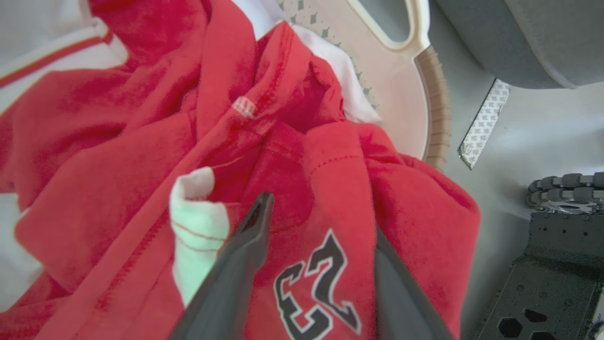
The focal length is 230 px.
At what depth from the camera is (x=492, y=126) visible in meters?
0.350

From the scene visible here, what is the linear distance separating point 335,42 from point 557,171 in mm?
537

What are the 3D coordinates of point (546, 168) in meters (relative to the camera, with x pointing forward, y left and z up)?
(0.399, -0.445, 0.020)

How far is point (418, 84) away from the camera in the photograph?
0.425ft

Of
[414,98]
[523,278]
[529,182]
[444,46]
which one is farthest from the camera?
[529,182]

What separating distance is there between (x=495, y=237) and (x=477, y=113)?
19.8cm

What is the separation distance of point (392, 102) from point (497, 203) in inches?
13.18

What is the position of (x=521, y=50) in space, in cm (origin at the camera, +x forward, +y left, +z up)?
(25.9, -26.1, 15.4)

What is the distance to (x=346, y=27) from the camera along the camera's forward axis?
0.141 m

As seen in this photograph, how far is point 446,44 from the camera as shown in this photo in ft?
1.065

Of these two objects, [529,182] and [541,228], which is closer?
[541,228]

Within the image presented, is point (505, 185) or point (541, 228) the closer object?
point (541, 228)

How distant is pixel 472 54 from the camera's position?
318 mm

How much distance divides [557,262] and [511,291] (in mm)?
63

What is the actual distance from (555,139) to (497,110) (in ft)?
0.689

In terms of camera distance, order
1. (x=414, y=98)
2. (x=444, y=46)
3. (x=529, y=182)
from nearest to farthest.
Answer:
(x=414, y=98) → (x=444, y=46) → (x=529, y=182)

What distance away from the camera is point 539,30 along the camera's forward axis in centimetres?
23.3

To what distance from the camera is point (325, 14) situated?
142mm

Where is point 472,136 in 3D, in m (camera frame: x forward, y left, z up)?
(0.339, -0.256, 0.065)

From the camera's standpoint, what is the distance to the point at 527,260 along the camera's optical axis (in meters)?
0.297

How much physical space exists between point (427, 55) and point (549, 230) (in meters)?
0.350

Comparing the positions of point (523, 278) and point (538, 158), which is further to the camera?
point (538, 158)

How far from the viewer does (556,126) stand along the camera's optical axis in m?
0.436
